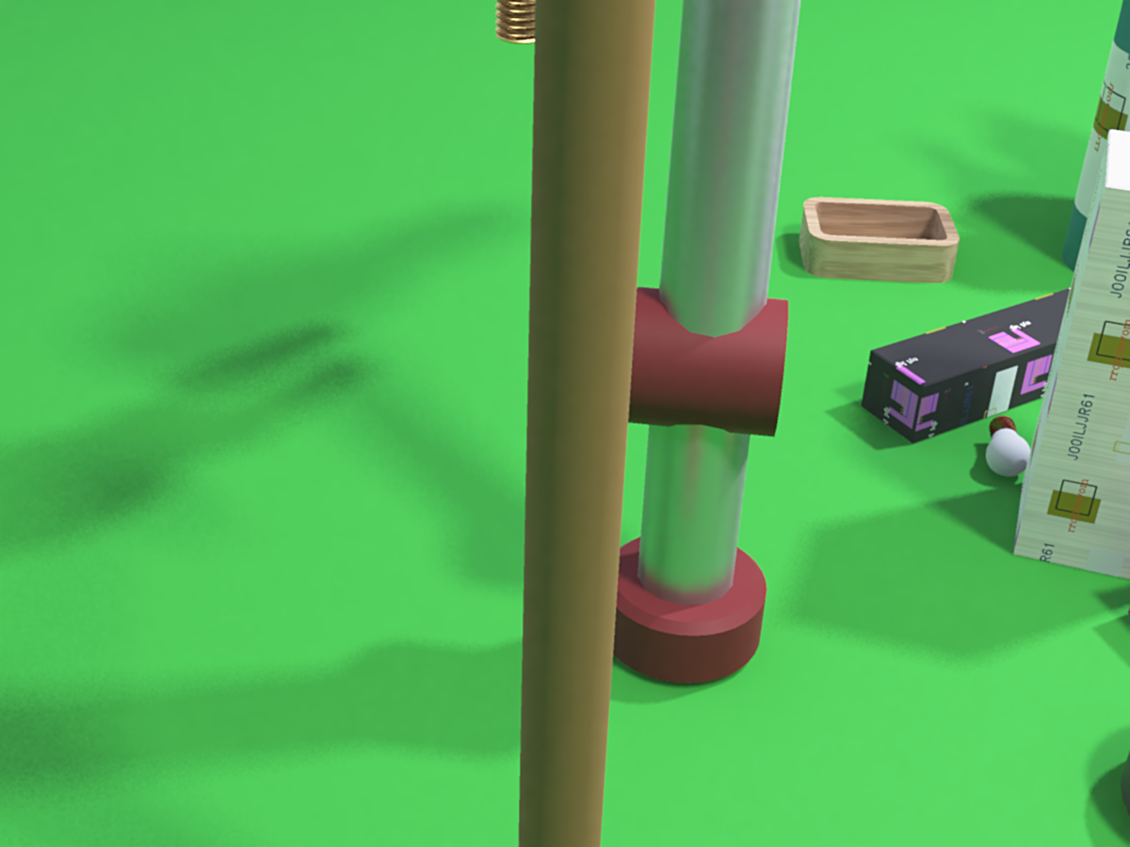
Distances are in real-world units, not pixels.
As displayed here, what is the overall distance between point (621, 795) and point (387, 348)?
36.7cm

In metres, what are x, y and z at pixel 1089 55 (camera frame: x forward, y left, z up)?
(1.355, -0.478, 0.336)

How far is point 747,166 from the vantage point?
1.786 feet

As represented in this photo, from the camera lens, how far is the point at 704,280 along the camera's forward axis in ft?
1.84

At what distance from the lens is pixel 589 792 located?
0.40 metres

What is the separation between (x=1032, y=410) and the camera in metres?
0.84

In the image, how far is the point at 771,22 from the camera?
52.5 centimetres

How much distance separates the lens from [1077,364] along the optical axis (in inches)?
26.32

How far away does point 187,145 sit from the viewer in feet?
3.67

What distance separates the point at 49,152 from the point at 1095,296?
775mm

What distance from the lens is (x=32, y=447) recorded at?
0.78 meters

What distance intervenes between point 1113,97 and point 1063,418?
0.33m

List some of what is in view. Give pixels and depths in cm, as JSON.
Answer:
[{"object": "box", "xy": [965, 369], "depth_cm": 80.5}]

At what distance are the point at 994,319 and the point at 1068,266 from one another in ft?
0.57

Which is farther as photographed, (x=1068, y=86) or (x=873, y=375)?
(x=1068, y=86)

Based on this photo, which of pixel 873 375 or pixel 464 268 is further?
pixel 464 268

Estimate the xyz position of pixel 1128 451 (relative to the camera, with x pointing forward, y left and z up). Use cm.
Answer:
(68.3, -25.9, -1.3)

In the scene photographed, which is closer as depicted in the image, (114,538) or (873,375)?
(114,538)
